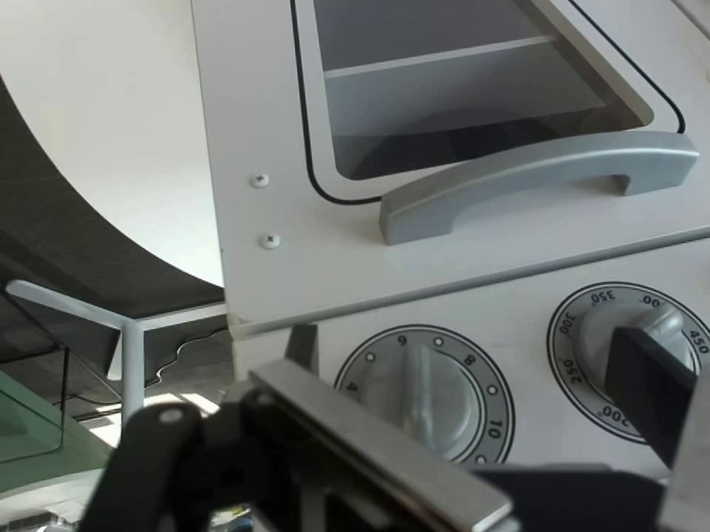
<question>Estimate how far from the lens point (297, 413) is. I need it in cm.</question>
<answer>It's about 9.9cm away.</answer>
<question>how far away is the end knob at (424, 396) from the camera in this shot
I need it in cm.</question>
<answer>Close to 16.2cm.</answer>
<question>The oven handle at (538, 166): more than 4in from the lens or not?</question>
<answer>yes</answer>
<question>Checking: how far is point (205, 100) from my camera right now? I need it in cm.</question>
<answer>Maybe 26.0cm.</answer>
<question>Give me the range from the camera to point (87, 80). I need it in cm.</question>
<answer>Point (87, 80) sits about 48.9cm away.</answer>
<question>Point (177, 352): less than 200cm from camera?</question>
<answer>no</answer>
